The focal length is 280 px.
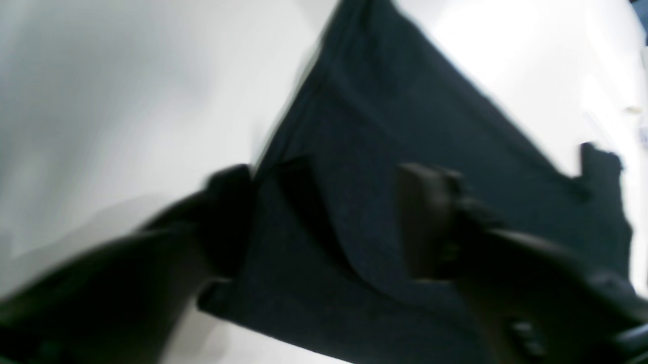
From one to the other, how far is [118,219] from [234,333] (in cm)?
10.3

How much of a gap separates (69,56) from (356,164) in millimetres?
204

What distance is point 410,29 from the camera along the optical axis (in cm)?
29.9

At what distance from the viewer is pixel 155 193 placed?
0.17 metres

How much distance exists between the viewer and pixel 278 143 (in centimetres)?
21.1

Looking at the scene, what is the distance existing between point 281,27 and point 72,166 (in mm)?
174

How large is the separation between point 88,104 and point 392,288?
0.830 feet

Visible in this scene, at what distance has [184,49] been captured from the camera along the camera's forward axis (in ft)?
0.62

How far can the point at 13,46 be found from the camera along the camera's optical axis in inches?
5.78

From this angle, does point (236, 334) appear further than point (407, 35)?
No

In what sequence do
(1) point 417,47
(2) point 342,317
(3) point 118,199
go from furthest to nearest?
(1) point 417,47
(2) point 342,317
(3) point 118,199

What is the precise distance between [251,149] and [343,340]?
167 millimetres

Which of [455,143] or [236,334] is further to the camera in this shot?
[455,143]

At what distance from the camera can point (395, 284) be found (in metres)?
0.24

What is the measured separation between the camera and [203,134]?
186mm

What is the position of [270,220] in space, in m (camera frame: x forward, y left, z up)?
(0.202, 0.043, -0.026)

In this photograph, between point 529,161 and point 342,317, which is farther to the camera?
point 529,161

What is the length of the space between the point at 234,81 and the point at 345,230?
0.14m

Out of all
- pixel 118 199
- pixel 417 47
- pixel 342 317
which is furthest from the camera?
pixel 417 47

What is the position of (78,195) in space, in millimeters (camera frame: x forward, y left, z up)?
(152, 141, -6)

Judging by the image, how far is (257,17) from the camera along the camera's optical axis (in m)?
0.21

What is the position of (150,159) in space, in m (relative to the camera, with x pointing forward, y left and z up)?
(0.170, 0.111, 0.016)

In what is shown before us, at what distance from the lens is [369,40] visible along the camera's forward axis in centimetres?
26.8
